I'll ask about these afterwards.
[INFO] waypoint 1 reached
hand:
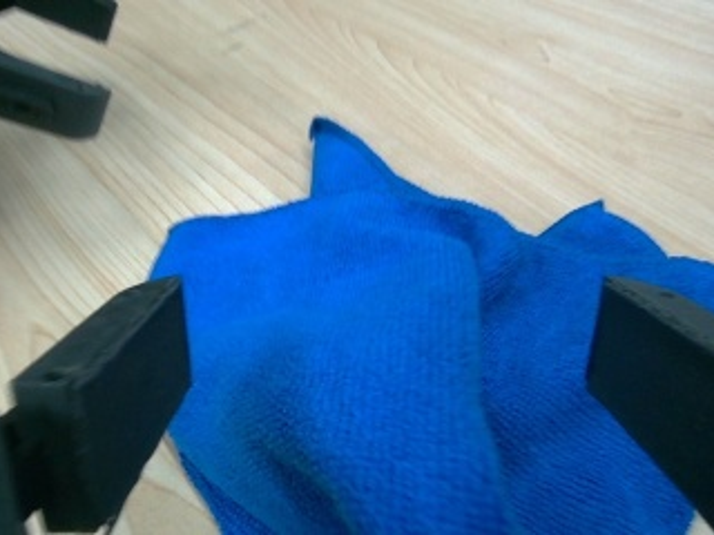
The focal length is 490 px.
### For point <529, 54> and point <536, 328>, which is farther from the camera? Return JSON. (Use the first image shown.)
{"estimate": "point <529, 54>"}

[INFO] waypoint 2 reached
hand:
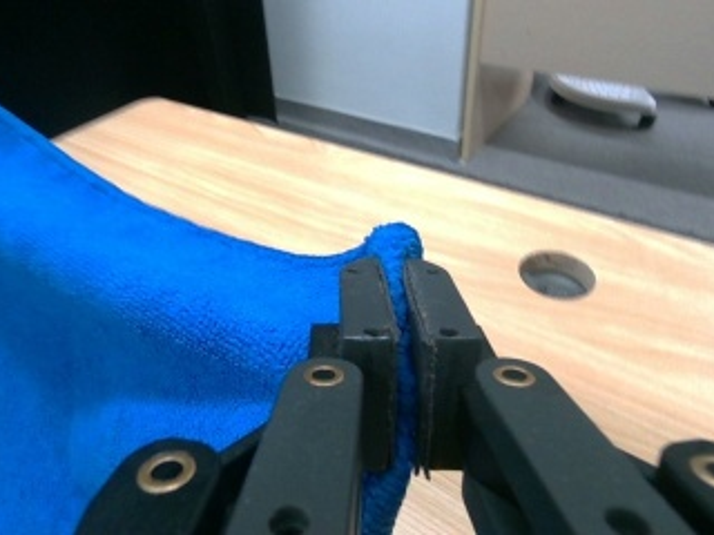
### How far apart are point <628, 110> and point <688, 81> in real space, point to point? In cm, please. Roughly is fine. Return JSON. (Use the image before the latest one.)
{"estimate_cm": 4}

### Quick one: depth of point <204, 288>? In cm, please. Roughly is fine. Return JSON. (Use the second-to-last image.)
{"estimate_cm": 18}

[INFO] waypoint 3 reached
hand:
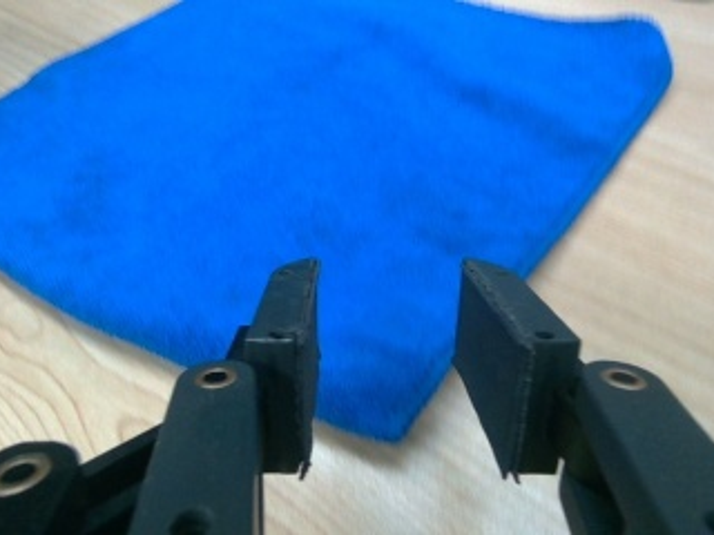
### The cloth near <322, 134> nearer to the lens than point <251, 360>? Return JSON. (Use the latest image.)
{"estimate": false}

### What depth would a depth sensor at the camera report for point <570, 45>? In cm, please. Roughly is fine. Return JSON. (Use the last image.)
{"estimate_cm": 26}

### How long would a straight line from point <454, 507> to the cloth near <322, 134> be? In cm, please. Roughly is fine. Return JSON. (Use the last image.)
{"estimate_cm": 16}

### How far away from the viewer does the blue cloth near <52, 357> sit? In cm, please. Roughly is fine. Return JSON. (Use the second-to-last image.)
{"estimate_cm": 16}

